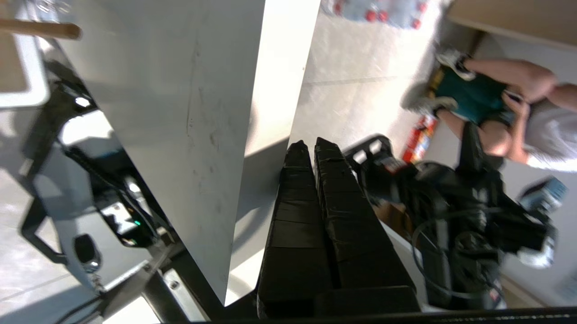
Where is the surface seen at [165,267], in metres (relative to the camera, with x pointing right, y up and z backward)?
(-0.166, -0.140, -0.403)

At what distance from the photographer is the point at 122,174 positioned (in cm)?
61.2

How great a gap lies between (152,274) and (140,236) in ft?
1.34

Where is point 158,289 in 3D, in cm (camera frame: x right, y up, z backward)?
(-17.0, -16.4, -39.1)

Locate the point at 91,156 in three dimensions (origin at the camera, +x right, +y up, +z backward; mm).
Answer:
(-362, 19, -544)

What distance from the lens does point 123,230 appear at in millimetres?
704

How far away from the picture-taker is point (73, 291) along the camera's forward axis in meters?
1.03

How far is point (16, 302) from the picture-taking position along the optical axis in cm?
92.1

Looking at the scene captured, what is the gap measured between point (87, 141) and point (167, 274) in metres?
0.30

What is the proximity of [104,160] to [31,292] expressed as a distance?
0.72 metres

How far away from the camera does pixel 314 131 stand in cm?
132.8

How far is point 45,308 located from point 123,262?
1.772ft

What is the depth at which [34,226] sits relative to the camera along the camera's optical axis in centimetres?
54.3

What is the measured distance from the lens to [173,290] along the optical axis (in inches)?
15.53

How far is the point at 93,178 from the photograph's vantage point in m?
0.58

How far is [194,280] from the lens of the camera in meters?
0.39
